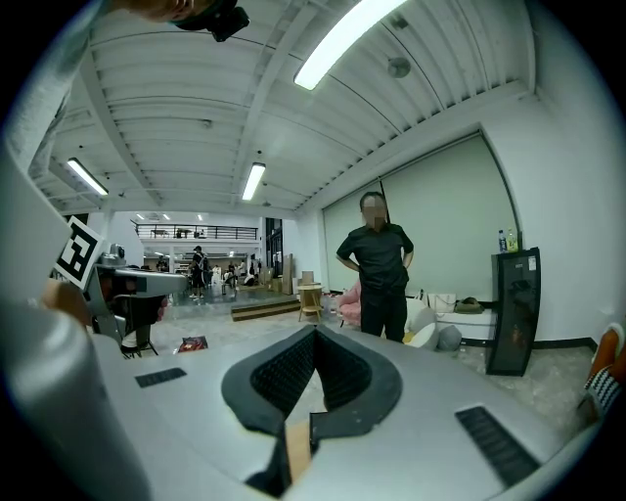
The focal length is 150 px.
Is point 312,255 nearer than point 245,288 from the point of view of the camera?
Yes

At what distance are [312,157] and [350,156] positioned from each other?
0.668 metres

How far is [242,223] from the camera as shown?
5.358 m

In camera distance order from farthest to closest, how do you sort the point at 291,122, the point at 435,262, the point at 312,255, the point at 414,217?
the point at 312,255 > the point at 414,217 > the point at 435,262 > the point at 291,122

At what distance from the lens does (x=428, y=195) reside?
1723 mm

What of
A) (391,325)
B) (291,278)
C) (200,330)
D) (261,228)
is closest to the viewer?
(391,325)

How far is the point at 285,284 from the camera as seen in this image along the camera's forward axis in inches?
184.02

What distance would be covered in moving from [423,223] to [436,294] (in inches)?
38.97

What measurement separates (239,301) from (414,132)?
5088 millimetres

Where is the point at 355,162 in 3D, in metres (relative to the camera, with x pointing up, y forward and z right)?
(1.692, 2.474, 0.756)

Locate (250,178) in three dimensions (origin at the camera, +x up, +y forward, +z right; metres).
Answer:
(1.197, 2.119, -1.025)

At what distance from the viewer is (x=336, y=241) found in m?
3.378

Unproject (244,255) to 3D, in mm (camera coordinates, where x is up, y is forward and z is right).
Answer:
(-107, 5934, -3007)

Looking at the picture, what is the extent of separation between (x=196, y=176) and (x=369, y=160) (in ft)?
10.404

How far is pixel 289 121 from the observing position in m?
1.493

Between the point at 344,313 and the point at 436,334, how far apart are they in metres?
1.248

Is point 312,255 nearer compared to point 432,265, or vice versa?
point 432,265

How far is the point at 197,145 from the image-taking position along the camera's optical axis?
1.507m

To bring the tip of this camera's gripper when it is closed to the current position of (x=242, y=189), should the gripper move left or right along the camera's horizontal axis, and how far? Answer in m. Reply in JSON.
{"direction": "left", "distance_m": 1.555}

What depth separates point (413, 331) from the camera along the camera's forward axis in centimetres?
146.8

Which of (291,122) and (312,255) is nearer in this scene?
(291,122)

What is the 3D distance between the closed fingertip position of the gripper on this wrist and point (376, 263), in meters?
1.017

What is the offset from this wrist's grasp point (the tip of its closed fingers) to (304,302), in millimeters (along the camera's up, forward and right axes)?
(-957, 2830, -204)

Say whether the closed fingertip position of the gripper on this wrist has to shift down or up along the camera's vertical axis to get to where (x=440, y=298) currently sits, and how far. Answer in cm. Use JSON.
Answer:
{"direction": "down", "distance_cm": 51.8}

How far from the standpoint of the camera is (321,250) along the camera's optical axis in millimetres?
3635

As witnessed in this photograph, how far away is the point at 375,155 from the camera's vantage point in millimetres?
2125

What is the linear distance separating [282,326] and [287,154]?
303.1 cm
